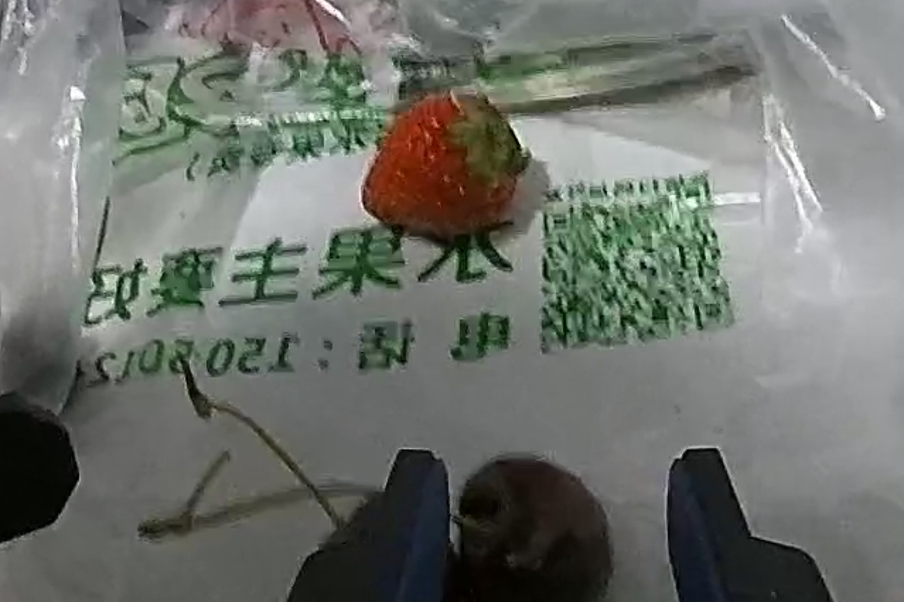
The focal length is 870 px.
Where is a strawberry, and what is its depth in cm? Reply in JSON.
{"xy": [444, 171], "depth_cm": 19.0}
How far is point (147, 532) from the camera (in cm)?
16.6
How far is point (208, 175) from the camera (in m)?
0.25
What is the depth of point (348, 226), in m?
0.22
